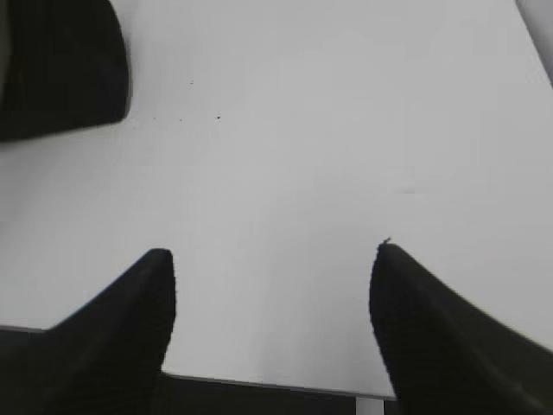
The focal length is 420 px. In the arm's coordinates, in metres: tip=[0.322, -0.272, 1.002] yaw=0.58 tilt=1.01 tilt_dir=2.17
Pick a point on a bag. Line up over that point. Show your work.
Bag: pixel (52, 70)
Where the gripper would land: (280, 401)
Offset right in the picture ~ -0.210 m
Offset up in the picture ~ 0.281 m
Picture right, in the arm's axes = (cos(yaw), sin(yaw)) = (cos(0.58), sin(0.58)) = (0.836, 0.548)
Picture up, in the arm's axes = (-sin(yaw), cos(yaw)) = (-0.548, 0.836)
Move = offset right * picture right + offset up * picture up = -0.210 * (0.836, 0.548) + 0.281 * (-0.548, 0.836) = (-0.330, 0.120) m
Target = tip + move = (0.322, -0.272) + (-0.330, 0.120) = (-0.008, -0.152) m
Distance to move = sqrt((-0.330)**2 + 0.120**2) = 0.351 m
Lined up before the move (within 0.02 m)? 0.351 >= 0.02, so no
